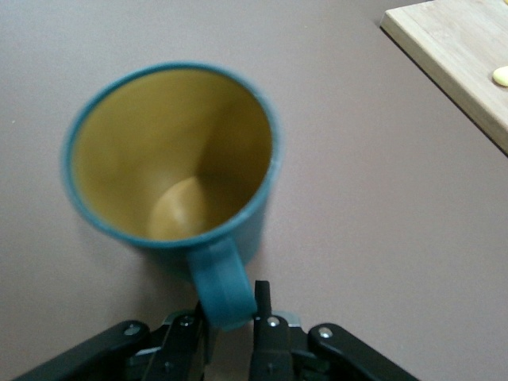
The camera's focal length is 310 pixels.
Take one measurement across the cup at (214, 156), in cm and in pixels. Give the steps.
Physical size ~ 8.1 cm
Opposite edges: (139, 247), (263, 98)
Size in the image = sqrt((263 - 139)**2 + (247 - 98)**2) = 194 px
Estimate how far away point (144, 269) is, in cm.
19.0
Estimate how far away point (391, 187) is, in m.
0.237
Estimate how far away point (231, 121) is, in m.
0.157
